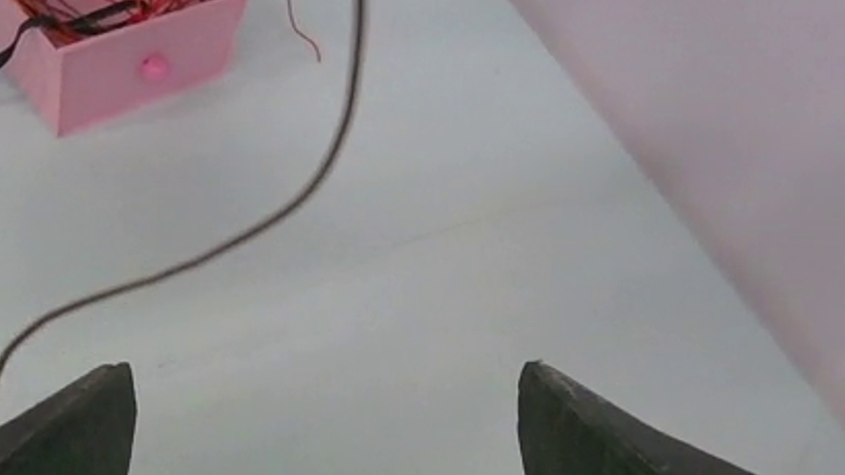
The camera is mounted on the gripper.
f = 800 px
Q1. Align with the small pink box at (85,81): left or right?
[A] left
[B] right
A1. [A]

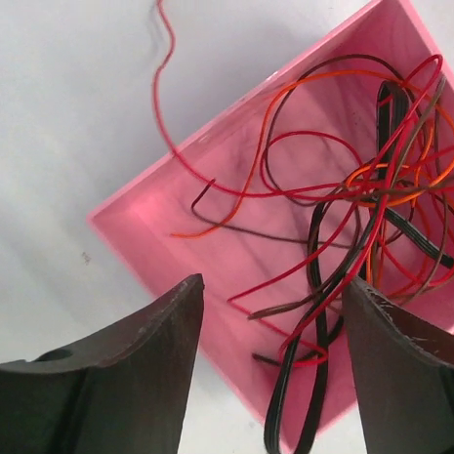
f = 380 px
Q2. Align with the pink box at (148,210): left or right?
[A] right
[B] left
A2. [B]

